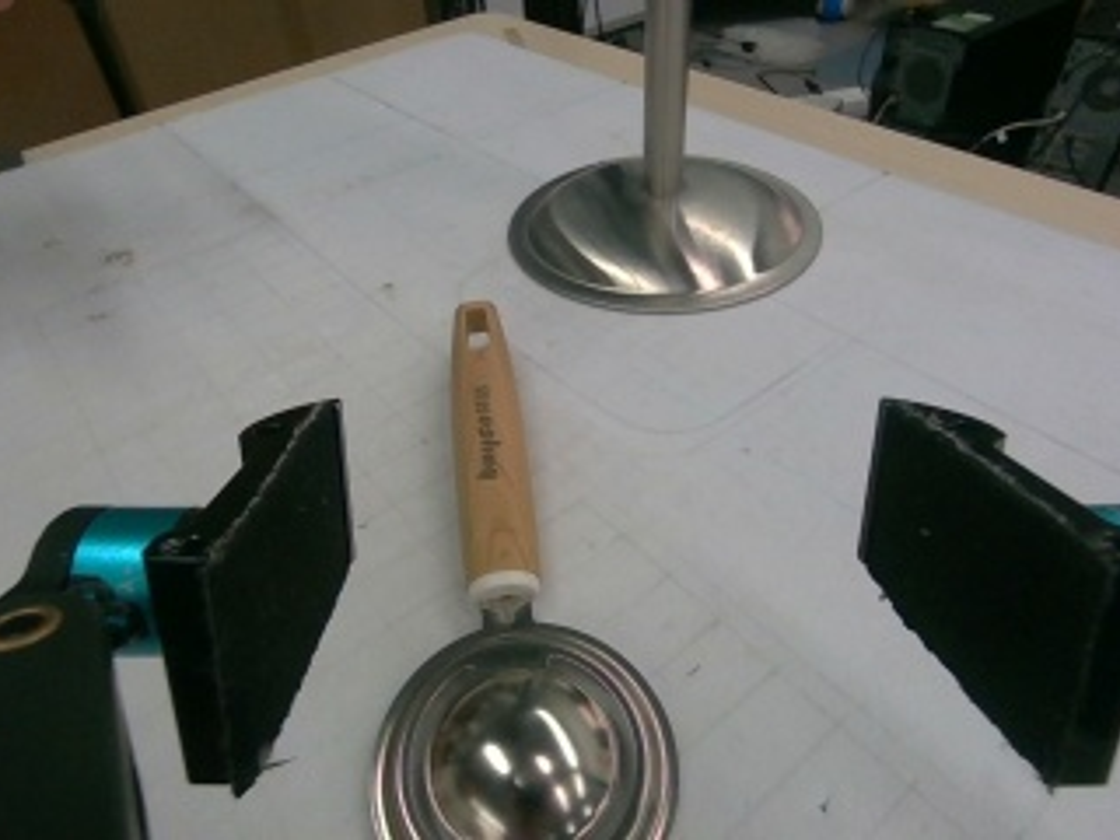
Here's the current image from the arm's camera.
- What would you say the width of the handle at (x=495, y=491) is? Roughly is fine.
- Approx. 2 cm.
